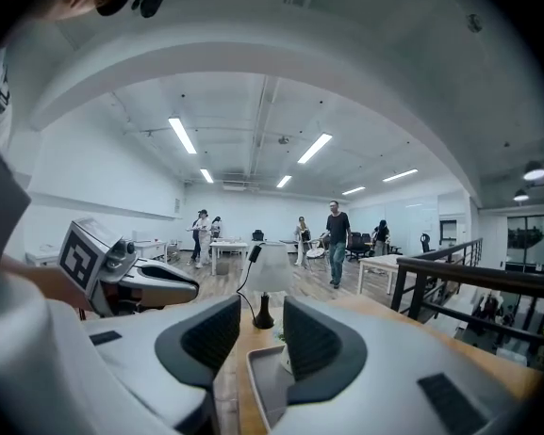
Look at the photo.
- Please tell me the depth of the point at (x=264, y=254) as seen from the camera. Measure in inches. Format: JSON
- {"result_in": 19.2}
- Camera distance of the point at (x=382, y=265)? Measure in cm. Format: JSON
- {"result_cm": 150.5}
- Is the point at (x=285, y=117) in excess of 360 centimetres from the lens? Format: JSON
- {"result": false}
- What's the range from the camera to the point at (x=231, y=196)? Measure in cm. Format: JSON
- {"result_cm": 554.8}
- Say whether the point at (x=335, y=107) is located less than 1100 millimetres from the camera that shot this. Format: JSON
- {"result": false}
